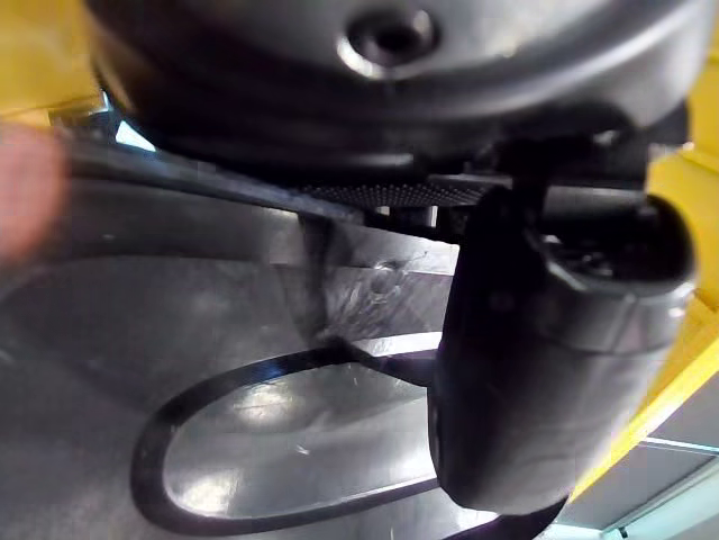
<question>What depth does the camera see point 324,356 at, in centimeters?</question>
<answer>Around 11.6 cm</answer>
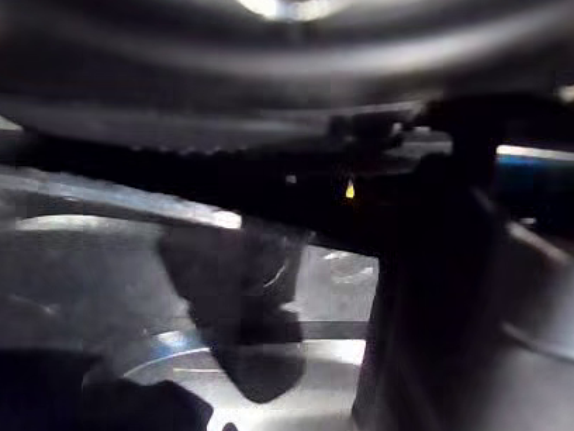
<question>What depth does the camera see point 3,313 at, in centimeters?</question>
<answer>Around 13.9 cm</answer>
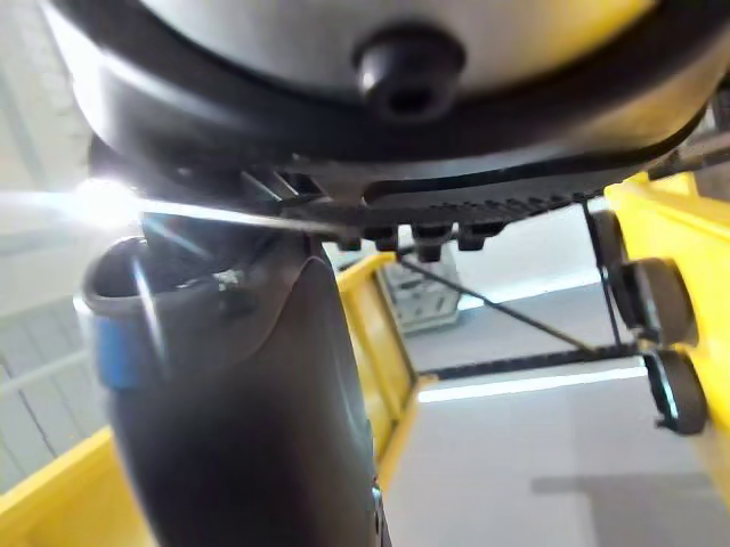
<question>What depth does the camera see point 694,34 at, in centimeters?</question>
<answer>Around 4.6 cm</answer>
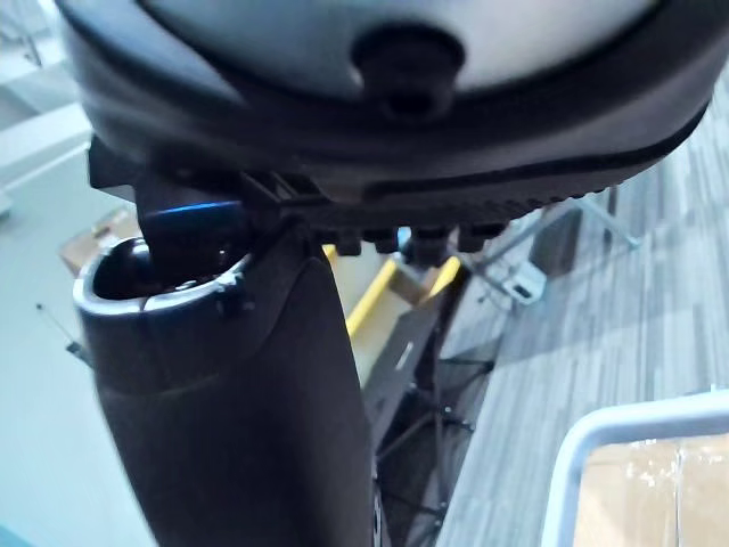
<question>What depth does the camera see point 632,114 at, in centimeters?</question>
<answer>Around 5.1 cm</answer>
